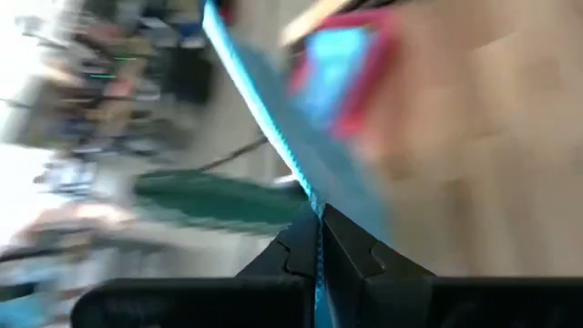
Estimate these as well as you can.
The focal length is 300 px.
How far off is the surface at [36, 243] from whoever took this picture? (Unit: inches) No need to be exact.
~111 in

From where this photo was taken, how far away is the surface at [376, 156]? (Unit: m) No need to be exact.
~0.51 m

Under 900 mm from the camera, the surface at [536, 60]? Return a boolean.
true

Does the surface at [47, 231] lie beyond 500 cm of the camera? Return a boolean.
false

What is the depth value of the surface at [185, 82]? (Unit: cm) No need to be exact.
~351 cm

